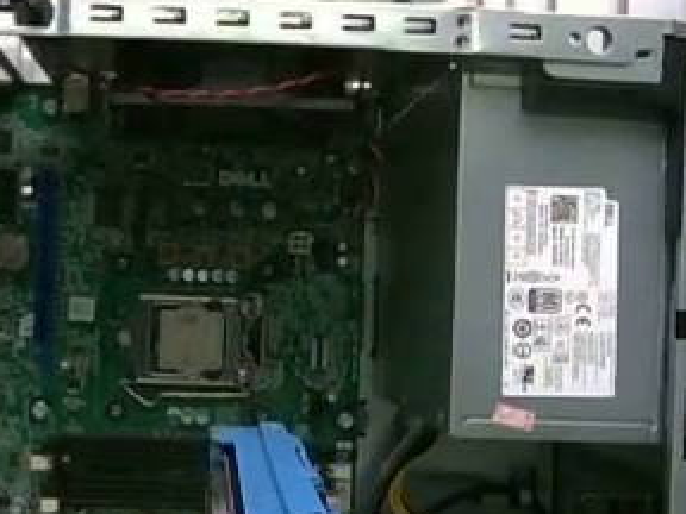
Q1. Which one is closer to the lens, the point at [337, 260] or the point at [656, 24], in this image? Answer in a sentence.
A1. Out of the point at [337, 260] and the point at [656, 24], closest to the camera is the point at [656, 24].

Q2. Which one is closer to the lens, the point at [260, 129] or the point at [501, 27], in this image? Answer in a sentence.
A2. Out of the point at [260, 129] and the point at [501, 27], closest to the camera is the point at [501, 27].

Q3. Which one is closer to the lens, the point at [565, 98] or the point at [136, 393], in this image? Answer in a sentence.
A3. Out of the point at [565, 98] and the point at [136, 393], closest to the camera is the point at [565, 98].

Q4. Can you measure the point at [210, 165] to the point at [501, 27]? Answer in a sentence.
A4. A straight line from the point at [210, 165] to the point at [501, 27] would be 18.6cm long.

